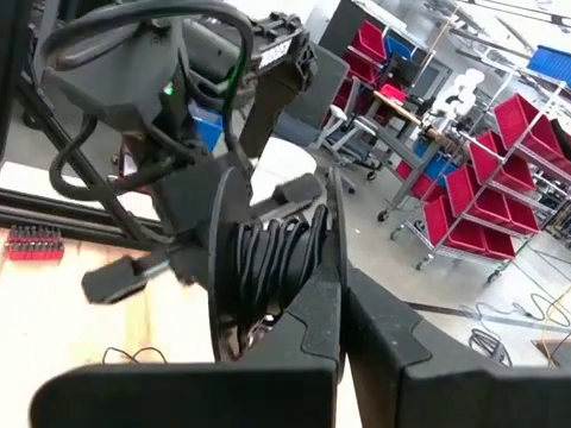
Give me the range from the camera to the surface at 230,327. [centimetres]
11.7

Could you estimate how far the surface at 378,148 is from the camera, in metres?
4.120

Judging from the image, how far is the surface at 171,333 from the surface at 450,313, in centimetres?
270.3

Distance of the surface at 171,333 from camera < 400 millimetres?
no

